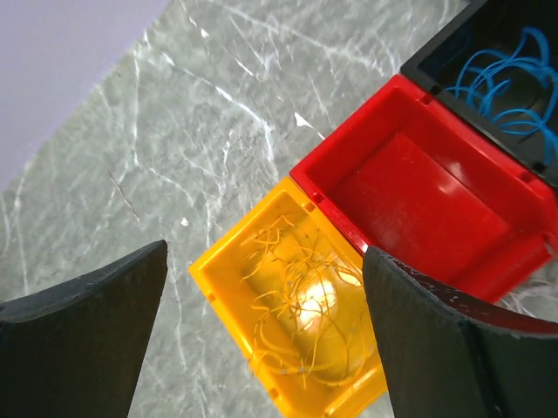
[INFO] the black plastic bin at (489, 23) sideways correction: 18.3 centimeters right
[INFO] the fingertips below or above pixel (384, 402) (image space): above
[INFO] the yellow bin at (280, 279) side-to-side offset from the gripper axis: 0.7 centimeters right
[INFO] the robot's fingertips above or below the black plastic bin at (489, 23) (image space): below
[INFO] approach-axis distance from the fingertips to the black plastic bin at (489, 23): 22.6 centimeters
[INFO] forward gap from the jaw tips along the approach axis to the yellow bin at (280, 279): 8.5 centimeters
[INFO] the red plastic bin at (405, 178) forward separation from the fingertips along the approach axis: 15.2 centimeters
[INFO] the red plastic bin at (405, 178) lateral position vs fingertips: 12.6 centimeters right
